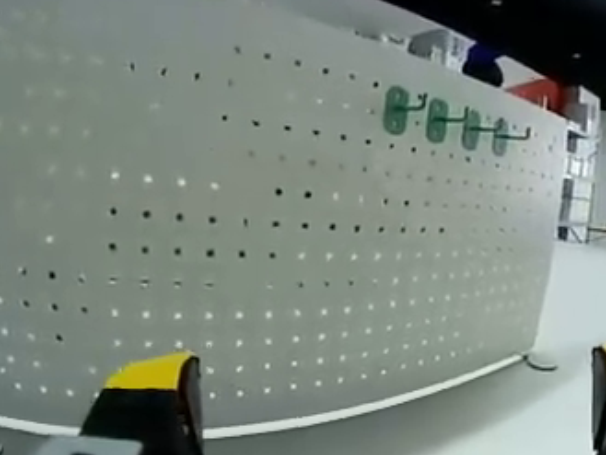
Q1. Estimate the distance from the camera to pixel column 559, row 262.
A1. 122.1 centimeters.

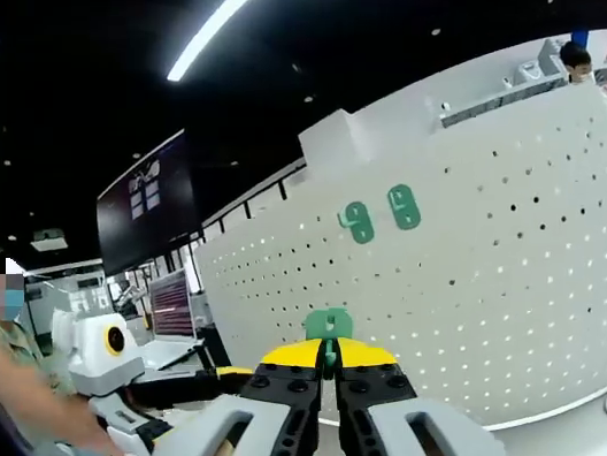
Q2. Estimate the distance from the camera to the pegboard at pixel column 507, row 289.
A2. 16.3 centimeters.

